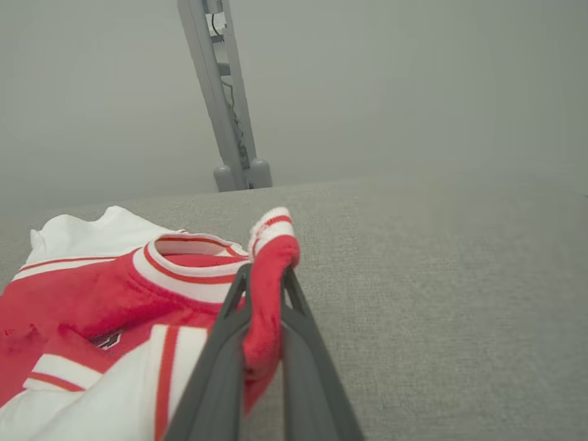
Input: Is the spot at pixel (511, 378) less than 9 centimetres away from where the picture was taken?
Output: no
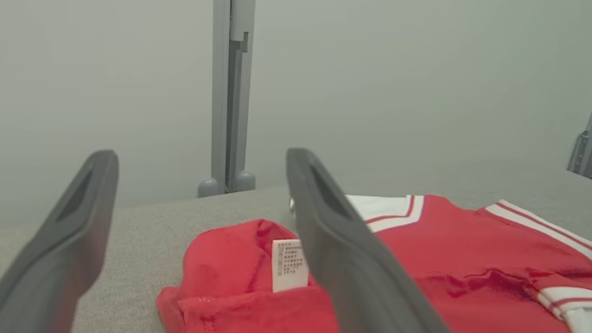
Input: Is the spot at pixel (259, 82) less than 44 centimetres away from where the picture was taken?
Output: no
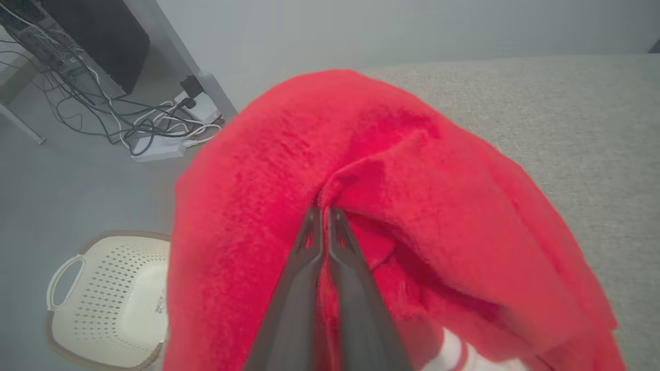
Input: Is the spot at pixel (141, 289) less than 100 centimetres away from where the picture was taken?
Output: yes
